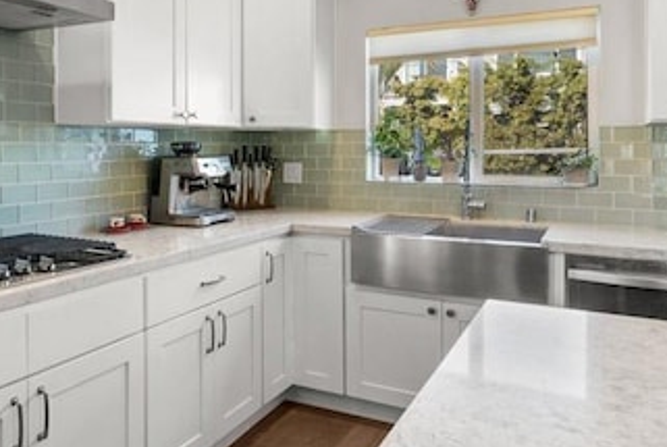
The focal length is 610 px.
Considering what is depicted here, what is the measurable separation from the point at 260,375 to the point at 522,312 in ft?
5.37

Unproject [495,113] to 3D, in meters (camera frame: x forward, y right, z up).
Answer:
(3.26, 0.85, 0.60)

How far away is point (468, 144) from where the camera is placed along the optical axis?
3.30m

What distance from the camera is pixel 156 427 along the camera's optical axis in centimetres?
213

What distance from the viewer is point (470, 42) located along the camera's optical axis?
10.6ft

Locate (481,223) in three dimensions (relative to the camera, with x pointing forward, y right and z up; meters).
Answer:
(3.13, 0.72, 0.02)

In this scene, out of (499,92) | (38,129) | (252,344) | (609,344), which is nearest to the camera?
(609,344)

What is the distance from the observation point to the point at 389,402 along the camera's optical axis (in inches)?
115

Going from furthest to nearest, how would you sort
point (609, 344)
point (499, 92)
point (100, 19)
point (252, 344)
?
1. point (499, 92)
2. point (252, 344)
3. point (100, 19)
4. point (609, 344)

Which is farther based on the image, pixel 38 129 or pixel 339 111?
pixel 339 111

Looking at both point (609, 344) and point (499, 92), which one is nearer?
point (609, 344)

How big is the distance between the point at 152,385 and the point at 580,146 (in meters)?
2.30

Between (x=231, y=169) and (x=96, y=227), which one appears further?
(x=231, y=169)

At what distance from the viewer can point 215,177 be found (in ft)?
9.61

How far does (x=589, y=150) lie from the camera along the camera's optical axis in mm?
3091

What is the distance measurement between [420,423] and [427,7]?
2.82m

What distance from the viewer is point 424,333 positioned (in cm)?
280

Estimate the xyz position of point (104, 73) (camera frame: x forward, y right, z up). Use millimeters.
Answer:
(2227, -884, 578)

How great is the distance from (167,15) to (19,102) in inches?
28.4

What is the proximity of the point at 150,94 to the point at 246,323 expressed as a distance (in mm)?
1045

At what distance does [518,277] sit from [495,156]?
91 centimetres

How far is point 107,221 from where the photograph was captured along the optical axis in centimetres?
263

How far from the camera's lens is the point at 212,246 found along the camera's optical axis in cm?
230
